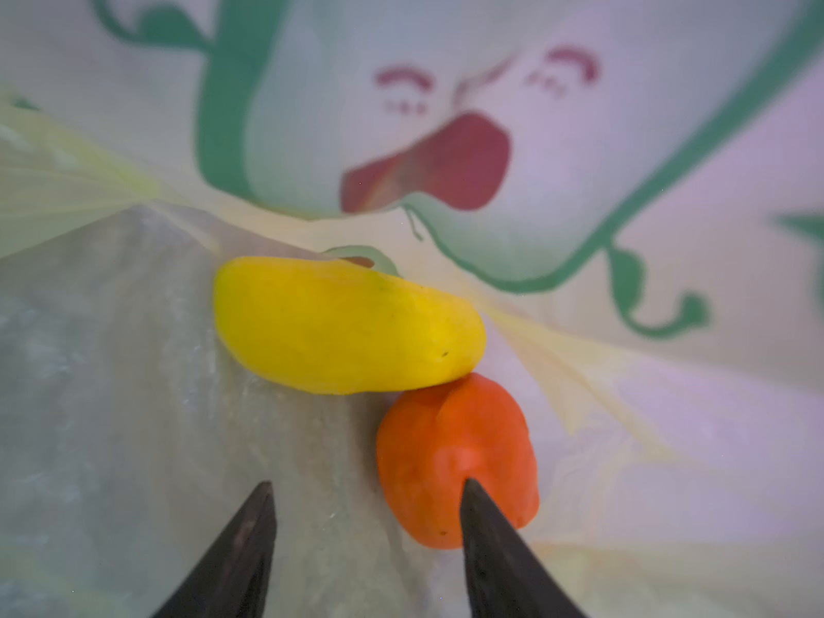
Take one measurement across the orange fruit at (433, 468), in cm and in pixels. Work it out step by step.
True span ≈ 7.0 cm
Edge pixels: (380, 484), (530, 442)
Span in pixels = √((530 - 380)² + (484 - 442)²) = 156 px
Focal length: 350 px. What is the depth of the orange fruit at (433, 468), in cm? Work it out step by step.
Depth = focal length · true span / span in pixels = 350 · 7.0 / 156 = 15.7 cm
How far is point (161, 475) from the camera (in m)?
0.13
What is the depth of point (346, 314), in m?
0.13
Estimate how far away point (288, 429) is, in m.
0.16
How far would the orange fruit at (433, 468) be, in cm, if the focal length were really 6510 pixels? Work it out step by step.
Depth = focal length · true span / span in pixels = 6510 · 7.0 / 156 = 292.1 cm
